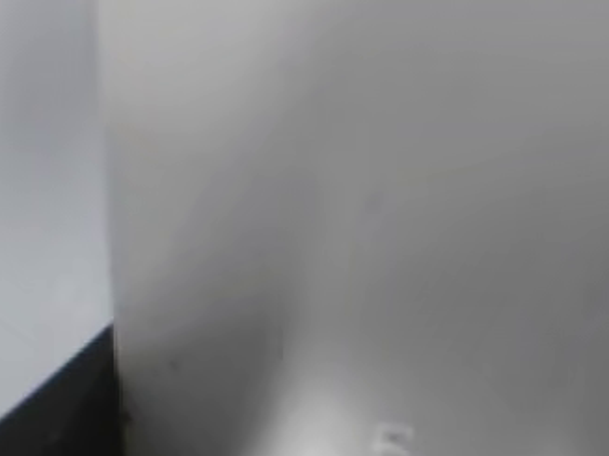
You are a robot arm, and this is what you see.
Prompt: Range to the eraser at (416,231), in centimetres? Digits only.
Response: 9.8

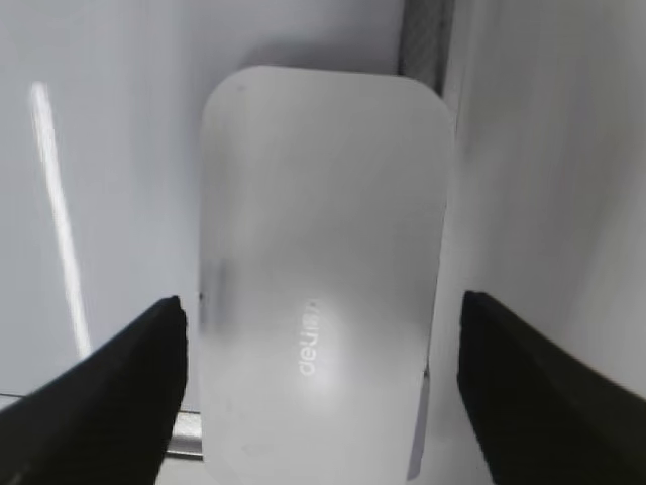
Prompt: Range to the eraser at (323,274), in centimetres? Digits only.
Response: 13.6

